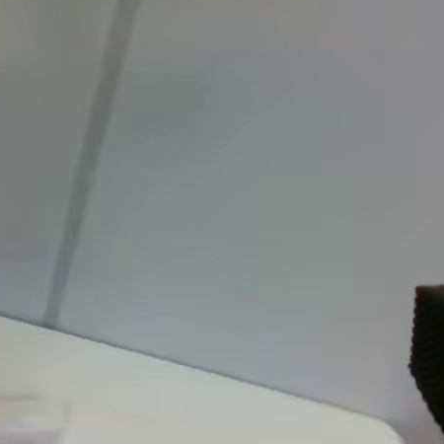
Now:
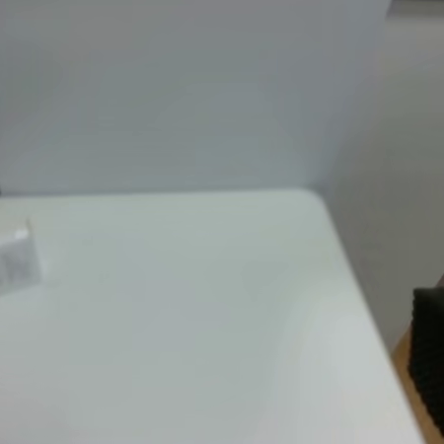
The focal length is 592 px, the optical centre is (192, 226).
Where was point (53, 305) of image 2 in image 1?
out of view
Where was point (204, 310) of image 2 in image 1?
out of view
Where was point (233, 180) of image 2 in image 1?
[298, 388]
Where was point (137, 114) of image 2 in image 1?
[217, 296]
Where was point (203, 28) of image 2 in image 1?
[332, 242]
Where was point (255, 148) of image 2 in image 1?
[337, 368]
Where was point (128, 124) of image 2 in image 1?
[203, 302]
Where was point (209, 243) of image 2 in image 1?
out of view
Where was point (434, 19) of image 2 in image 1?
out of view
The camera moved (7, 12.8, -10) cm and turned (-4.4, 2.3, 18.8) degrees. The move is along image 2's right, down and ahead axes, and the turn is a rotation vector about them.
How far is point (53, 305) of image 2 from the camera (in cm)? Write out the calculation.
Match in image 1: out of view, so can't triangulate
Estimated depth ≈ 56.3 cm
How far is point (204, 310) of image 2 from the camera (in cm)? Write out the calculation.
Match in image 1: out of view, so can't triangulate
Estimated depth ≈ 56.7 cm
